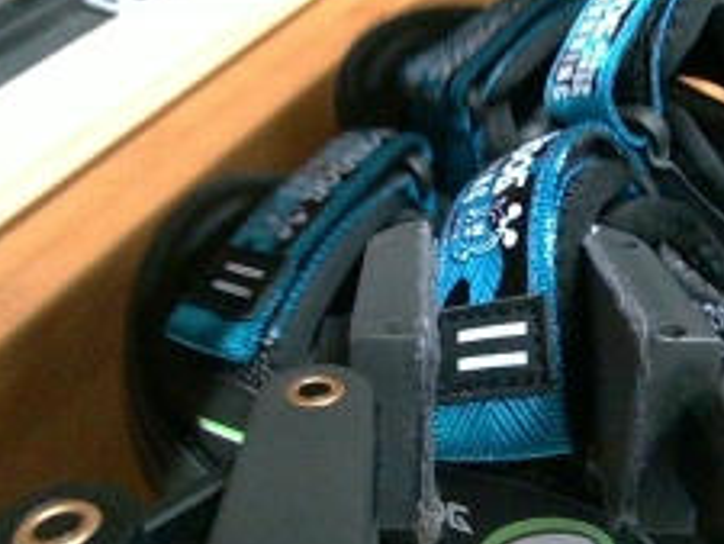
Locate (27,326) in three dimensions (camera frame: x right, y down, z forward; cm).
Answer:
(-10.5, 1.7, 23.6)

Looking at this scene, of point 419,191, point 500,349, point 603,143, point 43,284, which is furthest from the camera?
point 43,284

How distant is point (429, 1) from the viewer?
1.068 ft

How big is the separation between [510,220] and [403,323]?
3.0cm

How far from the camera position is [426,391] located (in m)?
0.076

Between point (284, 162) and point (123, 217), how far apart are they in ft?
0.199

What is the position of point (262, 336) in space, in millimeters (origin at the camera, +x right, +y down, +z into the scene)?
(-15, 10, 109)

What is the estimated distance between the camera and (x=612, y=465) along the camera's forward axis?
0.078m

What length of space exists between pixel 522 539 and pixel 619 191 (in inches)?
2.17

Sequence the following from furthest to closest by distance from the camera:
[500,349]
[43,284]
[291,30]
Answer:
[291,30] → [43,284] → [500,349]

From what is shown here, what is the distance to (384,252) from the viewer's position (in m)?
0.093

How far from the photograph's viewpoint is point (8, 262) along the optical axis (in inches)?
10.20

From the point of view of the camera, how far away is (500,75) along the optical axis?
164 millimetres

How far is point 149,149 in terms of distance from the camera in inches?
11.34

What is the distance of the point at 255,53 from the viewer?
322mm

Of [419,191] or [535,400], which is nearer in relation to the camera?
[535,400]

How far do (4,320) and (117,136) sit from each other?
92 mm

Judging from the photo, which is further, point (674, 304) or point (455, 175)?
point (455, 175)

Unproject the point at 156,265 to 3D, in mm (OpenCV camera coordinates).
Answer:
(-46, -2, 166)

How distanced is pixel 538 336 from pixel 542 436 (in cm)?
1.2

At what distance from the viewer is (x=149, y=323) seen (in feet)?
0.500

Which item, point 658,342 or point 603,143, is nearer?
point 658,342

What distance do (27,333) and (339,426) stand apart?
19.8 cm
